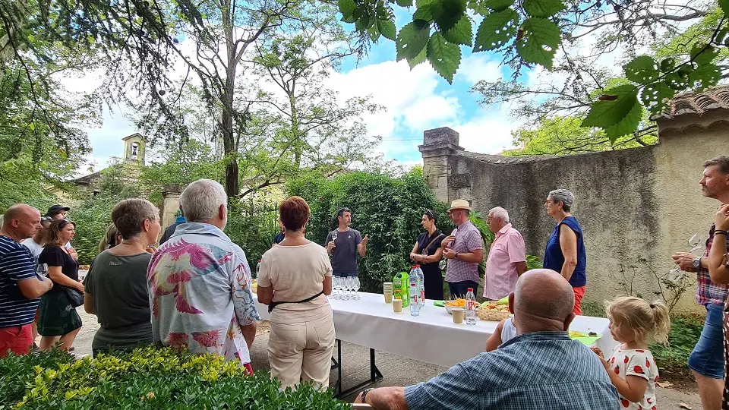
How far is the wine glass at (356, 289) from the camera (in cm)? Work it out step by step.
Opposite edges: (355, 276), (355, 299)
Physical span ≈ 24.3 cm
Span in the image = 299 − 276 = 23 px
Focal length ≈ 360 px
Depth = focal length × physical span ÷ span in the image = 360 × 24.3 ÷ 23 = 380.3 cm
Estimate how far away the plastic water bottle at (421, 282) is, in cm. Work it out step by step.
Opposite edges: (417, 264), (423, 306)
Physical span ≈ 38.8 cm
Span in the image = √((423 − 417)² + (306 − 264)²) = 42 px
Depth = focal length × physical span ÷ span in the image = 360 × 38.8 ÷ 42 = 332.6 cm
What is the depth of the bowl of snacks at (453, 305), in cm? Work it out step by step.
Opposite edges: (444, 306), (465, 301)
Physical span ≈ 17.5 cm
Span in the image = √((465 − 444)² + (306 − 301)²) = 22 px
Depth = focal length × physical span ÷ span in the image = 360 × 17.5 ÷ 22 = 286.4 cm
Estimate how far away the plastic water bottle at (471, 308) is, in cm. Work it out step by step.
Opposite edges: (471, 287), (471, 325)
Physical span ≈ 28.0 cm
Span in the image = 325 − 287 = 38 px
Depth = focal length × physical span ÷ span in the image = 360 × 28.0 ÷ 38 = 265.3 cm
